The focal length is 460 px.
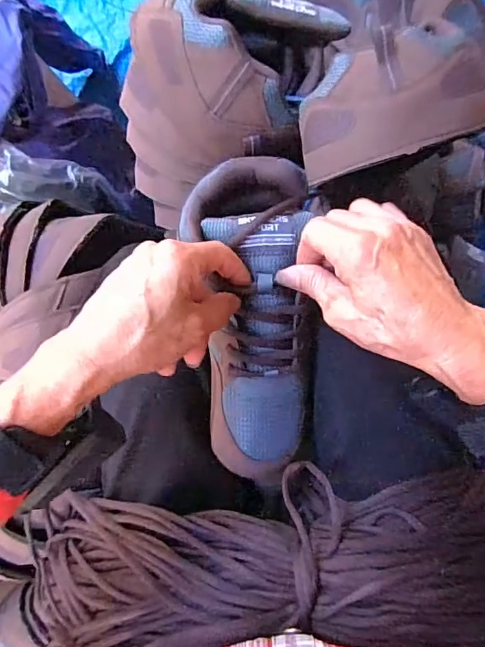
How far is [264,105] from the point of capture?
1.118 ft

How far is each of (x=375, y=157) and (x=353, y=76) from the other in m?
0.055

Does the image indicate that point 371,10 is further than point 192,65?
Yes

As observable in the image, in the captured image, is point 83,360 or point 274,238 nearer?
point 83,360

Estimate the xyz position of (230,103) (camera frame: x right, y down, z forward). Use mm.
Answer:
(-8, -156, 340)

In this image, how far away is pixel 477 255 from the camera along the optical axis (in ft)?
2.141

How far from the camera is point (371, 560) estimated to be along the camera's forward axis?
11.69 inches

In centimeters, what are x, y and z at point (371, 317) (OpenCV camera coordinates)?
(7.2, -0.3, 25.6)

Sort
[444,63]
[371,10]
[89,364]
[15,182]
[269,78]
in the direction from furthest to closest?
[371,10]
[15,182]
[269,78]
[444,63]
[89,364]

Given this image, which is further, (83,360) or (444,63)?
(444,63)

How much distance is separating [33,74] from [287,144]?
15.49 inches

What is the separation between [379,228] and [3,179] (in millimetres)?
459

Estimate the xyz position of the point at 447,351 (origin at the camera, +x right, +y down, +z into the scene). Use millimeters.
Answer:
(110, 15, 243)

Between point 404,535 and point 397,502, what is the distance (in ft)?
0.083

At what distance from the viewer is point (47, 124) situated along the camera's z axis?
0.615m

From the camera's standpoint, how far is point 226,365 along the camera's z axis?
0.342m

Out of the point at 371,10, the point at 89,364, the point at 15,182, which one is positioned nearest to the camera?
the point at 89,364

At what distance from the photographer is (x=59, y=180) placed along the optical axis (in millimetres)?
581

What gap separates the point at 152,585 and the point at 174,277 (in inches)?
8.85

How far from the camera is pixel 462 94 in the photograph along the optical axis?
0.301 meters

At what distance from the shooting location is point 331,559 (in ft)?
0.964

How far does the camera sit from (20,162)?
0.548 metres

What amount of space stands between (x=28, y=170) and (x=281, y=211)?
370 mm
